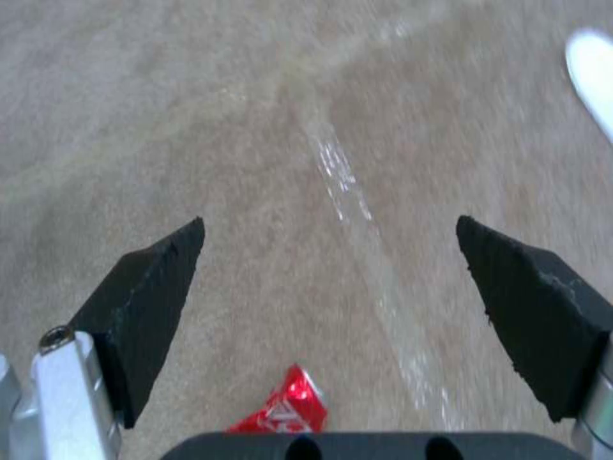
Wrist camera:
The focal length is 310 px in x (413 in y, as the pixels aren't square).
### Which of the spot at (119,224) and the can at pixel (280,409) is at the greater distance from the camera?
The spot at (119,224).

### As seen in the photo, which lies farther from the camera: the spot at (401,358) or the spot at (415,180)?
The spot at (415,180).

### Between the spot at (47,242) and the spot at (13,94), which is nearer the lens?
The spot at (47,242).

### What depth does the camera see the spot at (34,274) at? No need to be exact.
About 37 centimeters.

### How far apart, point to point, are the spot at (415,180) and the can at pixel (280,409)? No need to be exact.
About 26 centimeters.

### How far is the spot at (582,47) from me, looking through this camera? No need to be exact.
About 47 centimeters.

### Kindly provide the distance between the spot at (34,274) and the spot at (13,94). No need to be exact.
About 26 centimeters.

